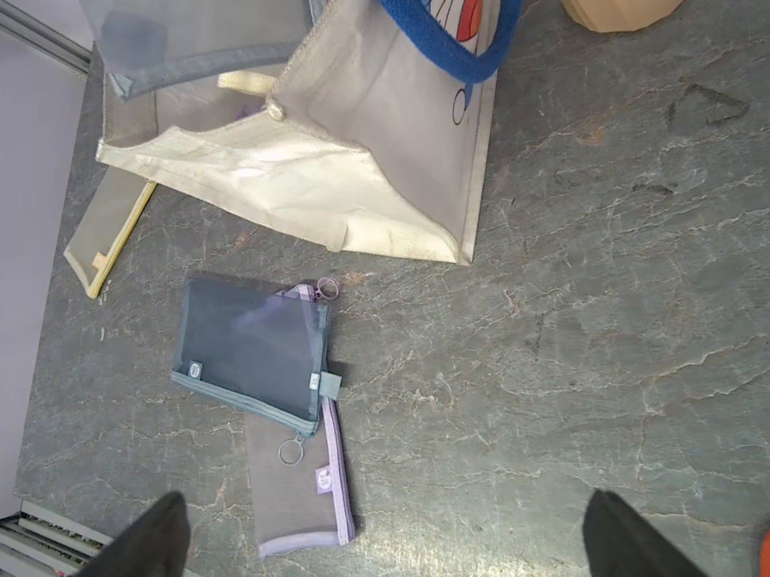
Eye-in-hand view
Prompt: Vertically, in the tool's frame, how far is it from the tool tip's line to the canvas bag @ (337, 149) in cm?
Response: Shift 4.1cm up to line up.

Prompt: Relative to the gripper, how far over to the left or right is the canvas bag @ (337, 149) in cm?
Response: Approximately 2.7cm to the left.

Prompt: How far should I advance the hand so its fingertips are level with the canvas bag @ (337, 149) in cm?
Response: That'd be 17.1cm.

